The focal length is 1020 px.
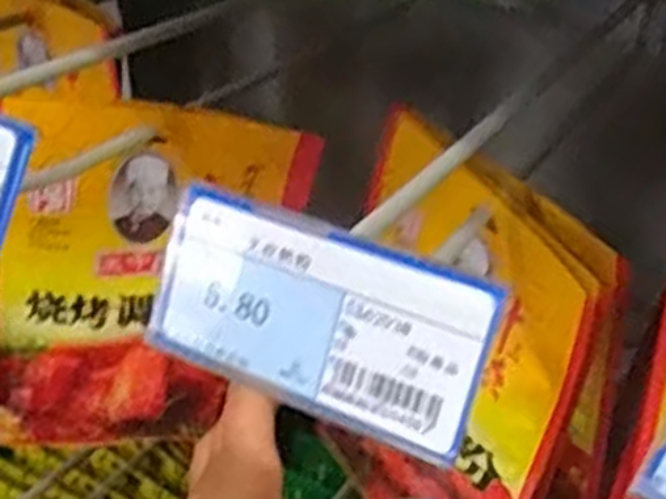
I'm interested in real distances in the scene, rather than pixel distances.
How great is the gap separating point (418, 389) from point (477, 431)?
0.15 meters

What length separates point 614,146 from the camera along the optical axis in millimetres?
531

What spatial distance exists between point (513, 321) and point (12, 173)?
169mm

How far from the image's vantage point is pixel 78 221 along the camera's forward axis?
1.279 feet

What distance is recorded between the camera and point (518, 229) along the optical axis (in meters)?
0.33

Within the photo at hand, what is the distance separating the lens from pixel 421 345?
220 mm

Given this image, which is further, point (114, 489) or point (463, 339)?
point (114, 489)

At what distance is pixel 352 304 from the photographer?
0.740ft

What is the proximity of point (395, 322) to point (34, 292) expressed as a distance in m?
0.22

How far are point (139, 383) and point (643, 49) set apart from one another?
0.29 metres

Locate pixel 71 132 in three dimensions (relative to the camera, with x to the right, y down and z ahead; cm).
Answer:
(-9.5, -4.2, 36.6)

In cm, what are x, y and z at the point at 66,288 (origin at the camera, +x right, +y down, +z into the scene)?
(-10.7, 1.6, 40.4)

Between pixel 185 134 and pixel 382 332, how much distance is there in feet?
0.61

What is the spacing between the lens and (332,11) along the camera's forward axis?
1.790 ft

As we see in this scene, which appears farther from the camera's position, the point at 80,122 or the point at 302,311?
the point at 80,122

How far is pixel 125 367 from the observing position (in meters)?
0.43

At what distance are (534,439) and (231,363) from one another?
14.5 cm

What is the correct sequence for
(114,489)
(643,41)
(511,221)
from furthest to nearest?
(114,489) → (643,41) → (511,221)

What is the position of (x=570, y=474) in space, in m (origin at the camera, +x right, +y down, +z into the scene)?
(0.088, 0.084, 0.387)

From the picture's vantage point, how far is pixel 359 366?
0.742 feet

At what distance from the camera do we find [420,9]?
56.4 cm

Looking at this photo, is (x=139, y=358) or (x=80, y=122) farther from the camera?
(x=139, y=358)

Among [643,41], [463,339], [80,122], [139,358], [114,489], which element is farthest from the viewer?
[114,489]
